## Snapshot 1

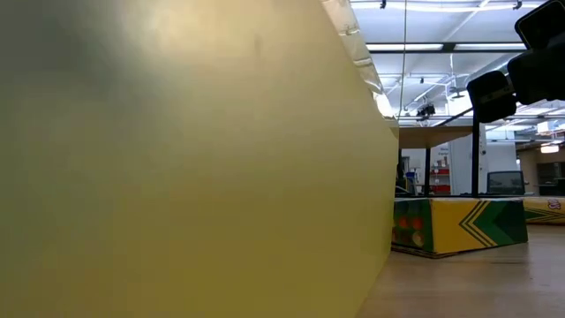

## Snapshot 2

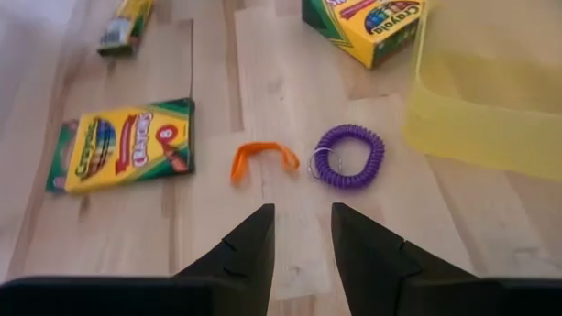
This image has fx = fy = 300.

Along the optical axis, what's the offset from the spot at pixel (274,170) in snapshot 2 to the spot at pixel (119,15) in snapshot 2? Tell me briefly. Roughly 8.2 centimeters.
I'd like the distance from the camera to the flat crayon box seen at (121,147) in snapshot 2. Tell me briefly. 23.3 centimeters, roughly.
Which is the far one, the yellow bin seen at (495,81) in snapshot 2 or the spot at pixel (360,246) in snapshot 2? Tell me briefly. The yellow bin seen at (495,81) in snapshot 2.
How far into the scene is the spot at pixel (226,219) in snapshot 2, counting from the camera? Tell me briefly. 20.8 centimeters or so.
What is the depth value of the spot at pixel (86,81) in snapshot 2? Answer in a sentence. The spot at pixel (86,81) in snapshot 2 sits about 28.8 centimeters away.
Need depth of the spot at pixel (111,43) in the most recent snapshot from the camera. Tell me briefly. 28.8 centimeters.
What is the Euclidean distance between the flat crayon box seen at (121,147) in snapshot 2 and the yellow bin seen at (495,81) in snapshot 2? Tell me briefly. About 30.7 centimeters, straight-line.
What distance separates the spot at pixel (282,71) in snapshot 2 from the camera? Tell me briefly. 27.0 centimeters.
